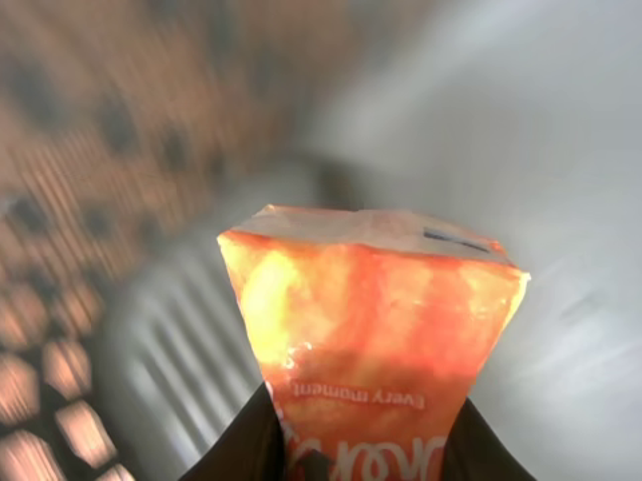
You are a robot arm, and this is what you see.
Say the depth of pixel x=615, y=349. Approximately 147 millimetres
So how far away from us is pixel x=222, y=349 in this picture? Approximately 188 millimetres
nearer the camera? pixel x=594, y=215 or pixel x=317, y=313 Pixel x=317, y=313
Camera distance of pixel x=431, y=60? Approximately 163 millimetres
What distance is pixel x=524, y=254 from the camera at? Approximately 157 millimetres
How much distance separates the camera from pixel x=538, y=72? Approximately 154 millimetres
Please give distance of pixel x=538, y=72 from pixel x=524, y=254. Approximately 67 millimetres
